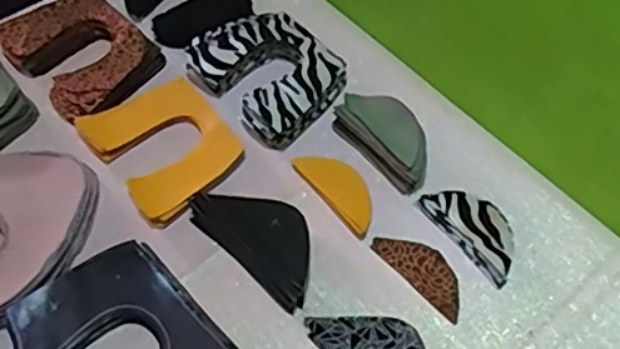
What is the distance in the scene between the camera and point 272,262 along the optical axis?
0.663 metres

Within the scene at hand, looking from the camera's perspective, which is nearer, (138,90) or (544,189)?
(544,189)

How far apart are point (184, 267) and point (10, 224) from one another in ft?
0.544

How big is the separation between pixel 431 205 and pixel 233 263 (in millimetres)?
207

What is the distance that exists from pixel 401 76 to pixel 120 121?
337 mm

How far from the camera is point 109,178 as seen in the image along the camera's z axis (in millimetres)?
746

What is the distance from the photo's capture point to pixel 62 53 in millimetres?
830

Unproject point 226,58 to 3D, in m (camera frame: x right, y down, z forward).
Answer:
(-0.094, -0.131, 0.782)

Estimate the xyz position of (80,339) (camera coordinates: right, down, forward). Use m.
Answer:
(-0.203, 0.146, 0.627)

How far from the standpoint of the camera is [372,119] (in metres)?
0.735

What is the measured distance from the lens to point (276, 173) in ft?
2.426

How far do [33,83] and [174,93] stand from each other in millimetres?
177

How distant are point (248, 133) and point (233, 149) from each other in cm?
3.3

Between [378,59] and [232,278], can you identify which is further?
[378,59]

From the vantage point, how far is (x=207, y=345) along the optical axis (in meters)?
0.595

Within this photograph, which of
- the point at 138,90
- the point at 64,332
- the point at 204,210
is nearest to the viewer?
the point at 64,332

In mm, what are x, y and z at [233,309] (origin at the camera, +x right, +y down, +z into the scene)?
(-71, 126, 656)

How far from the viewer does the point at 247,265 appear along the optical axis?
0.669m

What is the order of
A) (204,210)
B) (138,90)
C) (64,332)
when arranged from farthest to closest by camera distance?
(138,90)
(204,210)
(64,332)

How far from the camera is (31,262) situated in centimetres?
62.7

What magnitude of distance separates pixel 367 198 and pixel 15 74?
0.440 m

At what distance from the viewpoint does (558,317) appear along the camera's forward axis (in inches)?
25.90
